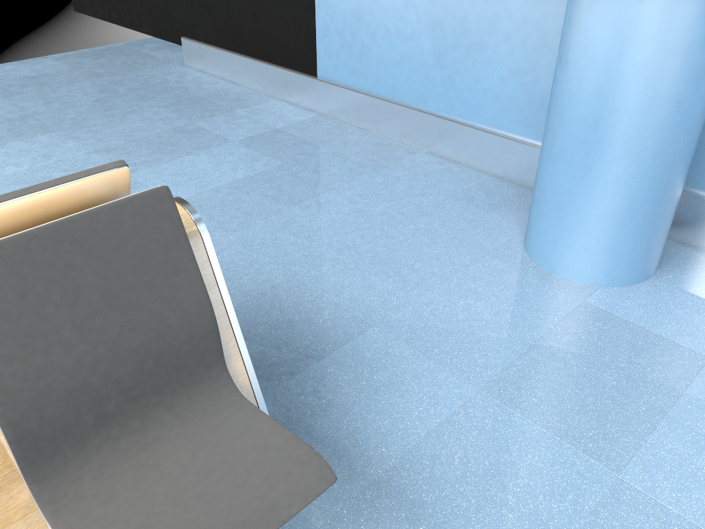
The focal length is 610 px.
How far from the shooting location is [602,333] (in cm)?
234

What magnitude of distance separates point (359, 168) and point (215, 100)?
1684 millimetres

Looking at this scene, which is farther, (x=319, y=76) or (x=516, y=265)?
(x=319, y=76)

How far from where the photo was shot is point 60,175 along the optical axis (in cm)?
353

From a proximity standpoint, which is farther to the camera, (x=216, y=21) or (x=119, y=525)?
(x=216, y=21)

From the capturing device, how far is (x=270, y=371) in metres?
2.16

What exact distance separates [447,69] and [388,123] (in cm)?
60

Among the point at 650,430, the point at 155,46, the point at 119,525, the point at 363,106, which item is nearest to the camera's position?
the point at 119,525

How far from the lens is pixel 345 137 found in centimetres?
405

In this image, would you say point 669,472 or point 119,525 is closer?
point 119,525

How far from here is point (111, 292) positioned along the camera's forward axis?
4.25 feet

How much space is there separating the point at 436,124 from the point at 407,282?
4.76ft

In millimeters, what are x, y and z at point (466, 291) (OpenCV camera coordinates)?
(479, 114, 2568)

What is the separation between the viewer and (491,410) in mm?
2003

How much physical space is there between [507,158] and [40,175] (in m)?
2.68

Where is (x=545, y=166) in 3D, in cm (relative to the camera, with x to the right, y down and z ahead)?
(81, -41, 257)

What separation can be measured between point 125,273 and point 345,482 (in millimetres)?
892

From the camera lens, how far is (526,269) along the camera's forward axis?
2710 millimetres

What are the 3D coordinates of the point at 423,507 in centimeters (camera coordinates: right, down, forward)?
(20, 68, 169)

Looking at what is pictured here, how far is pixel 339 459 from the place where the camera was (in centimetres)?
183

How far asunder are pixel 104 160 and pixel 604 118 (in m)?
2.84

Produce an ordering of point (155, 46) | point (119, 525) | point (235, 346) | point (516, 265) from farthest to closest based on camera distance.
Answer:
point (155, 46)
point (516, 265)
point (235, 346)
point (119, 525)

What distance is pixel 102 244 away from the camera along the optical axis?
4.20 feet
